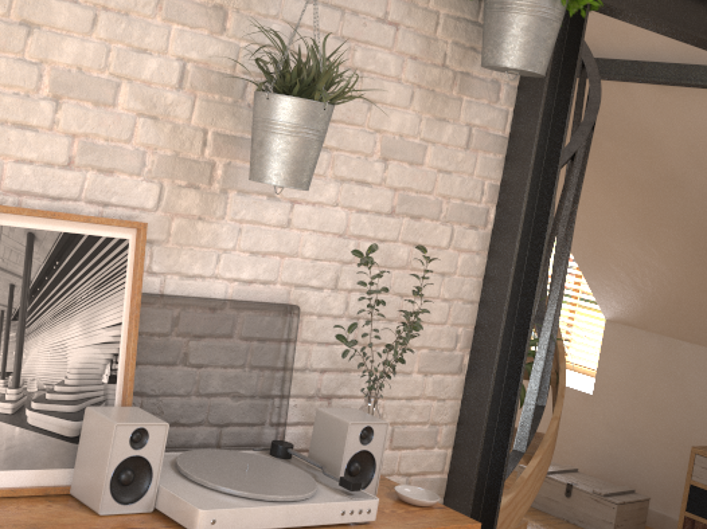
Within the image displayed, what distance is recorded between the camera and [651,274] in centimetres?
681

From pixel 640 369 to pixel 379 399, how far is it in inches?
170

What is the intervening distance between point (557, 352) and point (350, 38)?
2.26 meters

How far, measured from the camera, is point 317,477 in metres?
2.84

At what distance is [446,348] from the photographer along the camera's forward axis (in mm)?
3474

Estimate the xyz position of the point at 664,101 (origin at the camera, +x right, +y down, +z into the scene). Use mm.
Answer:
(1439, -762, 5617)

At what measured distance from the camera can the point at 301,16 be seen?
2662 millimetres

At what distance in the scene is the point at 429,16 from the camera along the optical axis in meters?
3.18

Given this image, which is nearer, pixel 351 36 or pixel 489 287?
pixel 351 36

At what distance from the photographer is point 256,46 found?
2.81m

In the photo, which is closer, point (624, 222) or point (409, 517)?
point (409, 517)

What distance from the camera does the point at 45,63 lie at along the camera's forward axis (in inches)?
96.2

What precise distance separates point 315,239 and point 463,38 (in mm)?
728

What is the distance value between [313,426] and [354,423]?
0.12 m

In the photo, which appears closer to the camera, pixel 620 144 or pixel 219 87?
pixel 219 87

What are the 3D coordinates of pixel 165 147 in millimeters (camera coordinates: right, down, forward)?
(-428, -267, 2691)

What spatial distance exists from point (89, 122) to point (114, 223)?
0.23 meters

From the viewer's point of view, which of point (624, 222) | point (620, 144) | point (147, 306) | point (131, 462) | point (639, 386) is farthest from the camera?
point (639, 386)

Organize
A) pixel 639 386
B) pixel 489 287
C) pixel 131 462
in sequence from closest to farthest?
pixel 131 462 → pixel 489 287 → pixel 639 386

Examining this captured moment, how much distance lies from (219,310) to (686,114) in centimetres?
339

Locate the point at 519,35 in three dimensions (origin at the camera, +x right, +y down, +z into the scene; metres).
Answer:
(0.43, -0.59, 3.09)

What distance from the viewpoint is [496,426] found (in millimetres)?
3621

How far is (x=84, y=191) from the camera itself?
2.57 meters
